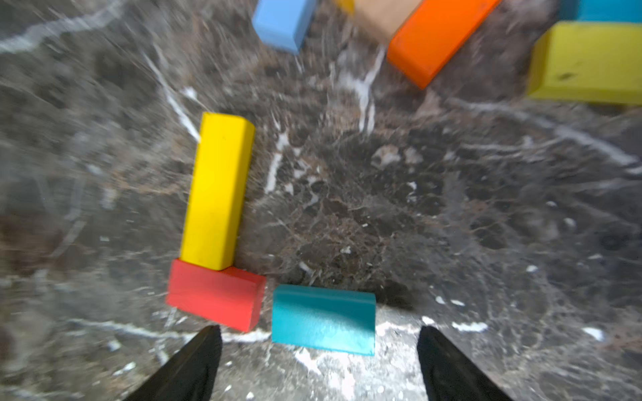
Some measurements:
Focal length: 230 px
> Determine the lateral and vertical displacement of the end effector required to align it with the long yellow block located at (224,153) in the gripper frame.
Left by 5.9 centimetres; up by 5.2 centimetres.
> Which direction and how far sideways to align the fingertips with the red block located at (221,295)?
Left by 6.0 centimetres.
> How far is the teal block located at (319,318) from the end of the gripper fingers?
3.1 centimetres.
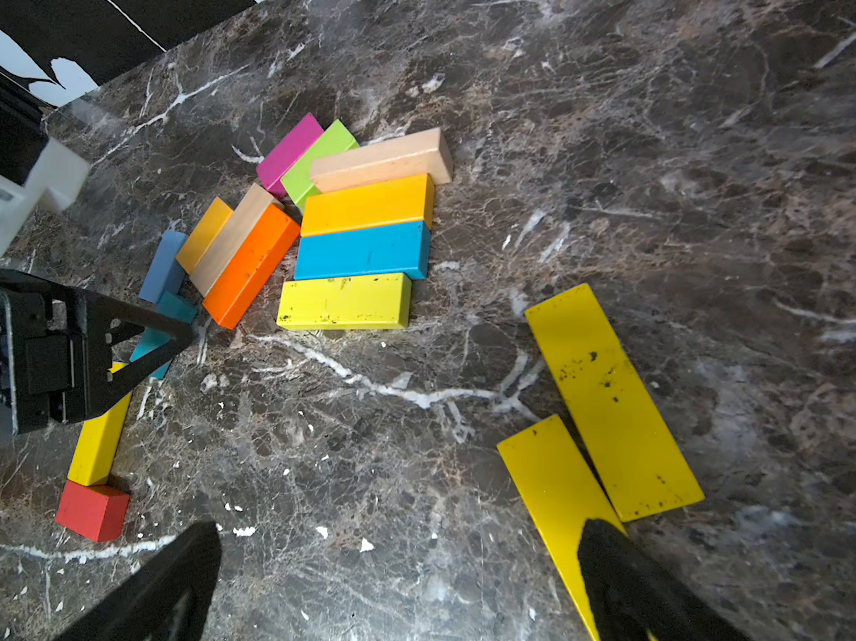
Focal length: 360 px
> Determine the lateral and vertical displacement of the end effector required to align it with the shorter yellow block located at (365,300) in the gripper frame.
Left by 1.9 centimetres; up by 0.7 centimetres.
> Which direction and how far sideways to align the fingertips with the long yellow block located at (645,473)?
Right by 9.7 centimetres.
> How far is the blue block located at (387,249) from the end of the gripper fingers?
15.6 centimetres.
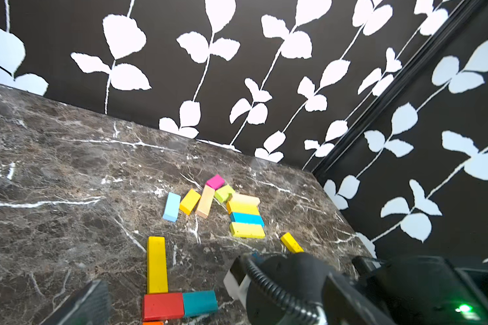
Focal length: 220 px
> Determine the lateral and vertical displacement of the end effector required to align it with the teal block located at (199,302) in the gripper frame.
Left by 2.1 centimetres; down by 26.2 centimetres.
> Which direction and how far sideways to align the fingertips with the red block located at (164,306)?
Left by 7.1 centimetres.
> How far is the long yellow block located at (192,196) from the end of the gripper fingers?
43.1 centimetres.
